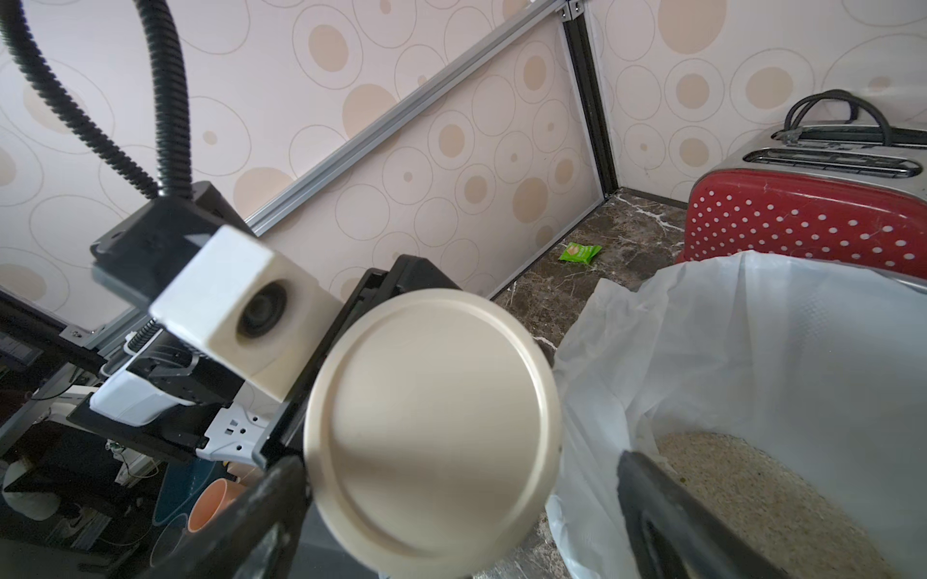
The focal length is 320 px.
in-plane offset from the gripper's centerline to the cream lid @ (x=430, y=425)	left 1.0 cm, up 0.8 cm
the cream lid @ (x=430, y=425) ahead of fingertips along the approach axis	0.9 cm
